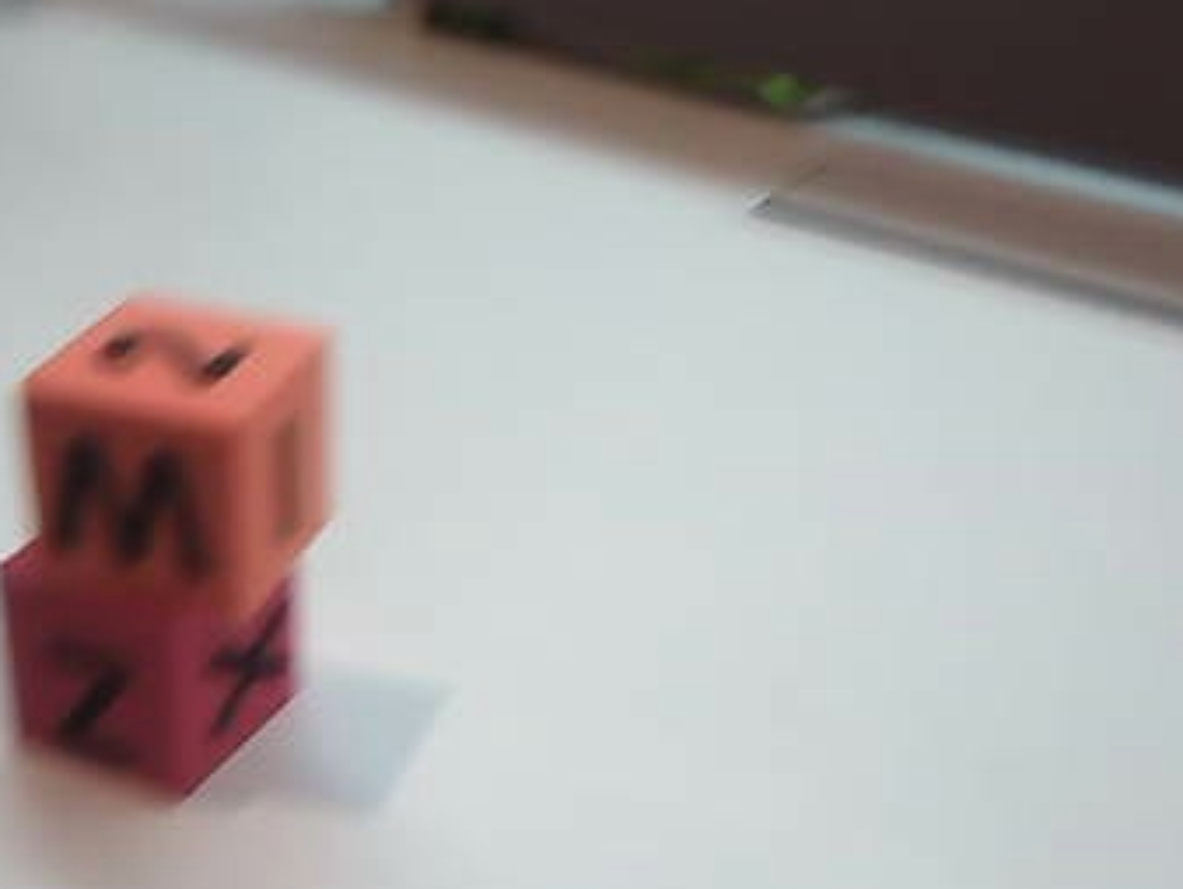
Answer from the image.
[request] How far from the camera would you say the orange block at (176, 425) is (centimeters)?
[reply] The camera is 33.4 cm from the orange block at (176, 425).
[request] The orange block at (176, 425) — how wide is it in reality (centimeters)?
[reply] That'd be about 6.5 cm.
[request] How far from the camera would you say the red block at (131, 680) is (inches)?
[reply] Somewhere near 14.4 in.
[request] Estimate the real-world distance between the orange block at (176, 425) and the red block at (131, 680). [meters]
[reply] Close to 0.068 m.
